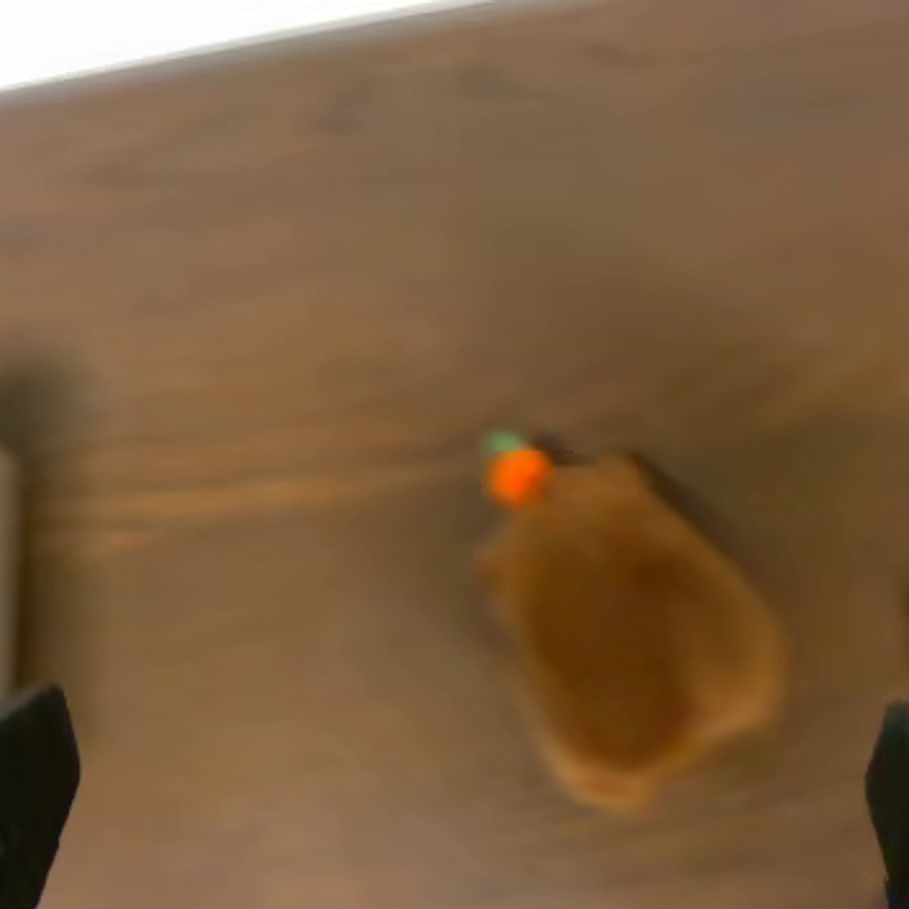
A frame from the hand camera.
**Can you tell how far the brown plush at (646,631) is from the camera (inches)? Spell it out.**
Ten inches.

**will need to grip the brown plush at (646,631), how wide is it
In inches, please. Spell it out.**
Three inches.

